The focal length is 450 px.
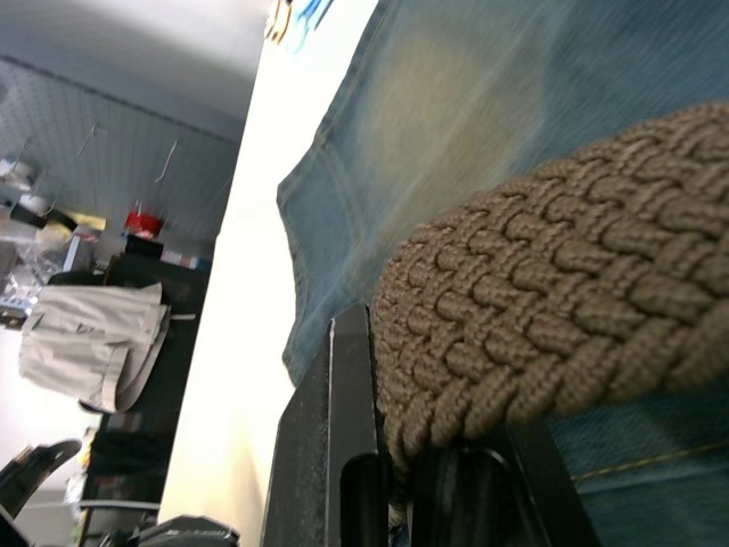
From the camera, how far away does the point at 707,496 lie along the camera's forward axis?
9.1 centimetres

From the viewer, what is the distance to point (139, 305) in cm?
121.1

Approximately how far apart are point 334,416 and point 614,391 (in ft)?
0.115

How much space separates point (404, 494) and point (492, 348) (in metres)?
0.025

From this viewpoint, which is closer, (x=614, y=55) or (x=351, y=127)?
(x=614, y=55)

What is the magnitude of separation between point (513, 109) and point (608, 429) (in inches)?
4.61

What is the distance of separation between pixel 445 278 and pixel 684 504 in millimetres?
82

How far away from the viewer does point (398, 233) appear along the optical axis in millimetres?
217

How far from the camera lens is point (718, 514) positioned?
0.291 ft

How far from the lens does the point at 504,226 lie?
0.062 m

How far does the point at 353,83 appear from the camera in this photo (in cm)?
33.3

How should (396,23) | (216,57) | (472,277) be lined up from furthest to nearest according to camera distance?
1. (216,57)
2. (396,23)
3. (472,277)

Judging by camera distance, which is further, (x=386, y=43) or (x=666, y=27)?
(x=386, y=43)

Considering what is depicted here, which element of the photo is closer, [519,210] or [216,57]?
[519,210]

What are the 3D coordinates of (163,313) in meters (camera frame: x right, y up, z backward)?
(-0.543, -0.124, -1.218)

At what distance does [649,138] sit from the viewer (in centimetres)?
5.8

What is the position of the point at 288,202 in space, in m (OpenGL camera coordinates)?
(-0.061, 0.057, -0.378)

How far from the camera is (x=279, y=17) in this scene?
601 mm

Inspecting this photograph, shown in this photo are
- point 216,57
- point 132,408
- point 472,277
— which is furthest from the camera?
point 132,408

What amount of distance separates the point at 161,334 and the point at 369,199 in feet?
3.631

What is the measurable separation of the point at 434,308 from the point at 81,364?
50.38 inches

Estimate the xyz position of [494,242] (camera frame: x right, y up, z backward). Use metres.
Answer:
(0.018, 0.004, -0.061)

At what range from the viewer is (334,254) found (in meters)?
0.287
